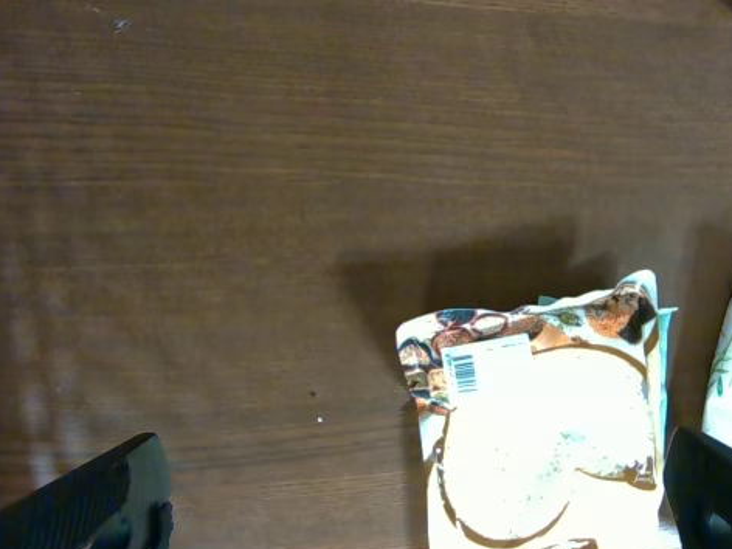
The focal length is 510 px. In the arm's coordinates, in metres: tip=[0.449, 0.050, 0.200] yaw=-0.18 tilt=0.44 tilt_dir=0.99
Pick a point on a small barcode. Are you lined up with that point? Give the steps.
Small barcode: pixel (466, 372)
Going straight down, the gripper lands at: (352, 319)
Gap right in the image ≈ 0.061 m
Gap up in the image ≈ -0.027 m
Image right, in the arm's axes = (cos(yaw), sin(yaw)) = (cos(-0.18), sin(-0.18)) = (0.984, -0.179)
Image up, in the arm's axes = (-sin(yaw), cos(yaw)) = (0.179, 0.984)
Move = gap right × image right + gap up × image up = 0.061 × (0.984, -0.179) + (-0.027) × (0.179, 0.984) = (0.055, -0.037) m
New position = tip + move = (0.449, 0.050) + (0.055, -0.037) = (0.504, 0.013) m
Length of the move = √(0.055² + (-0.037)²) = 0.066 m
Lined up (within 0.02 m)? 0.066 ≥ 0.02, so no
